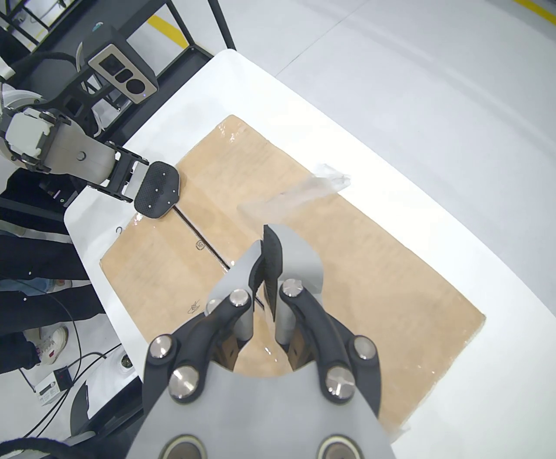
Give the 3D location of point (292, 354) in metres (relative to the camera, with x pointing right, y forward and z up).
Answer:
(0.008, 0.080, -0.047)

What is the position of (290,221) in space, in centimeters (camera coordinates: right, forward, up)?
(1.8, 19.6, 0.8)

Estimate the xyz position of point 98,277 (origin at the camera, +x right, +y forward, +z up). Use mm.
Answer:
(-362, 434, -96)

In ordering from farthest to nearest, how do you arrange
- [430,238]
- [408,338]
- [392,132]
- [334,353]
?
[392,132] → [430,238] → [408,338] → [334,353]

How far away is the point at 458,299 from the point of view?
0.502ft

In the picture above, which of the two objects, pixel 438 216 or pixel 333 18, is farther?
pixel 333 18

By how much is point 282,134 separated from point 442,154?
94.0 centimetres

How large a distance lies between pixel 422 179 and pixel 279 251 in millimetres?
1102

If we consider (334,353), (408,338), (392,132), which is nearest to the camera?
(334,353)

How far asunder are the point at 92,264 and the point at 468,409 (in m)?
0.711

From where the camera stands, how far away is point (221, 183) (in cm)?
22.1

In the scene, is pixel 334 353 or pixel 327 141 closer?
pixel 334 353

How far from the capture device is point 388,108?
995 mm

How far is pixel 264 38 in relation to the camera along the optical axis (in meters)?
1.247

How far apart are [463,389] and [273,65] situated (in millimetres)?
1558

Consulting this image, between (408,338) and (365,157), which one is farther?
(365,157)

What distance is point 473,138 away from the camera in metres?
0.882

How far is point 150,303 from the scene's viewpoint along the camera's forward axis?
21.8cm

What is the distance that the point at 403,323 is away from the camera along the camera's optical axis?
0.157 metres

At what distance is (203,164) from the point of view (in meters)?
0.231

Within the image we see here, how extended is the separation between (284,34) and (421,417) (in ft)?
5.806

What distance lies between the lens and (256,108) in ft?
1.400

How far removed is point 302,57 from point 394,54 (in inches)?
19.98
